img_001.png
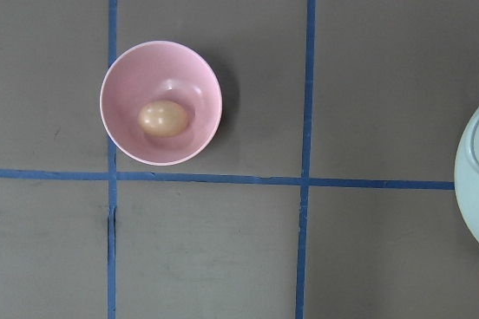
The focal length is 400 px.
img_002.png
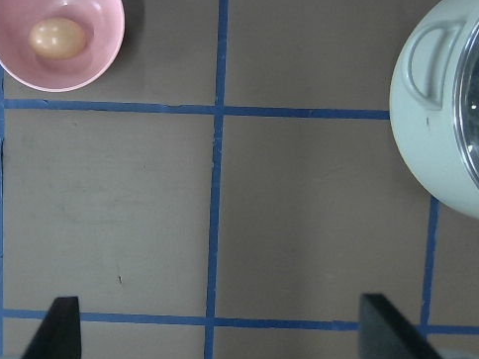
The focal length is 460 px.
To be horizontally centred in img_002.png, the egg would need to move right.
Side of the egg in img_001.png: left.
